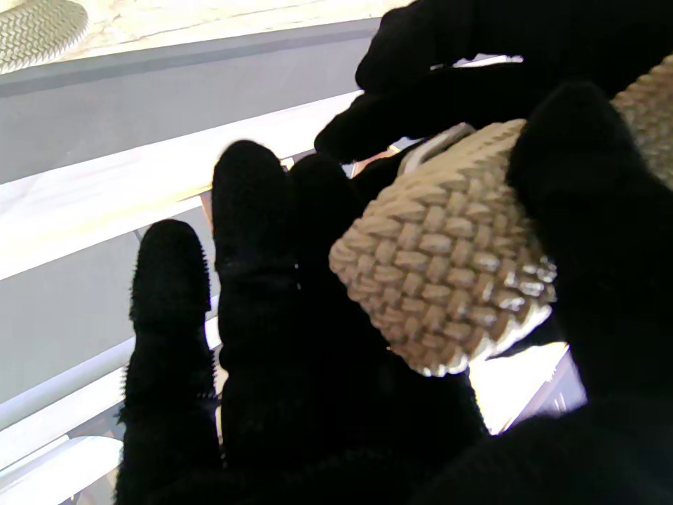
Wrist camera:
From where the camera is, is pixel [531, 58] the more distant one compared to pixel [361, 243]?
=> Yes.
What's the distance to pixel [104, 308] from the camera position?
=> Roughly 33.3cm.
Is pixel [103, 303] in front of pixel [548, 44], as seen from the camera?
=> No.
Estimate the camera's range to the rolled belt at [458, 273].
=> Roughly 7.4cm.
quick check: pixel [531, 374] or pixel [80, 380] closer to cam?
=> Pixel [80, 380].
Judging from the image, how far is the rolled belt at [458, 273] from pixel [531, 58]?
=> Roughly 9.3cm.
